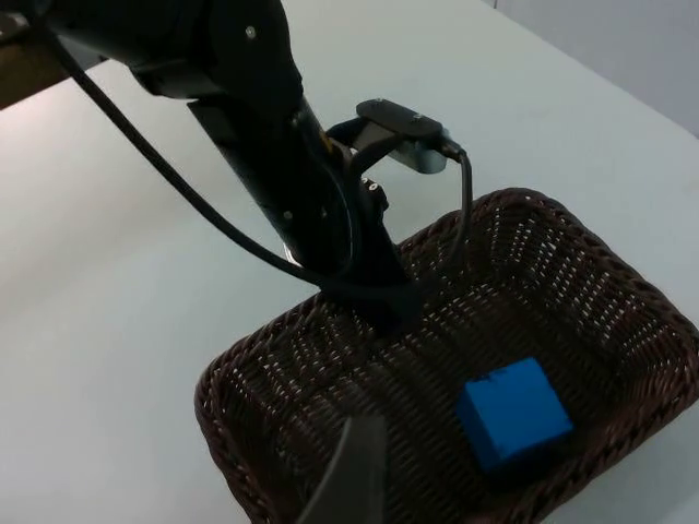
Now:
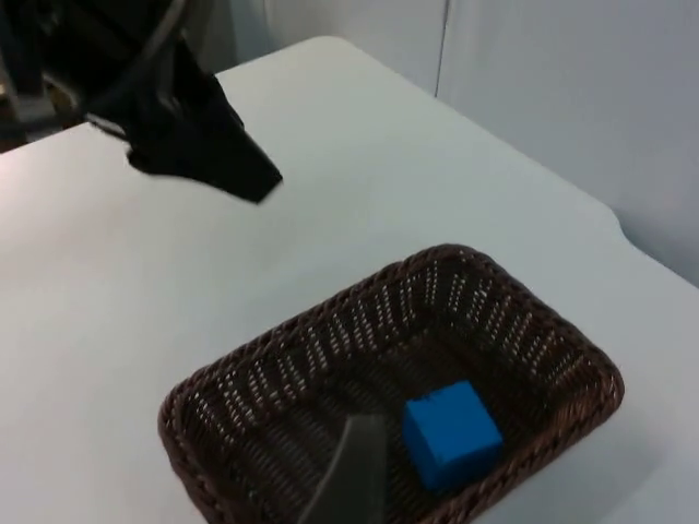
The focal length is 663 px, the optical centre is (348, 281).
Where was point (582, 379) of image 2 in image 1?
[664, 352]
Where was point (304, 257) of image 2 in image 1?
hidden
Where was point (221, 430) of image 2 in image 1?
[262, 403]
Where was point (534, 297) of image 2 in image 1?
[613, 255]
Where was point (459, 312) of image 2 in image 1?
[522, 265]
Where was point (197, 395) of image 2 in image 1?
[235, 371]
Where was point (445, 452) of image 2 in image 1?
[506, 443]
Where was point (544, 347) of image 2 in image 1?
[621, 311]
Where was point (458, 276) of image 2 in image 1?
[522, 226]
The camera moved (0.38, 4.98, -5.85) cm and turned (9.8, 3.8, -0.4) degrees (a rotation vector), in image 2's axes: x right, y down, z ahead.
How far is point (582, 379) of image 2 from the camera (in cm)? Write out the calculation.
Match in image 1: (664, 352)
Lens distortion: small
Without the rotation = (664, 352) rotated by (-9.8, -3.8, 0.4) degrees = (620, 468)
Shift in y = 468 − 379 = 89 px
Pixels from centre = 468 − 281 = 187 px
Depth = (focal length × move down − pixels from centre × move ahead) ÷ shift = (663 × 4.98 − 187 × (-5.85)) ÷ 89 = (3301.74 − (-1093.95)) ÷ 89 = 4395.69 ÷ 89 = 49.4 cm
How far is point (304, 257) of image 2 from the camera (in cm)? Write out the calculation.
Match in image 1: hidden, so can't triangulate
Depth ≈ 65.1 cm
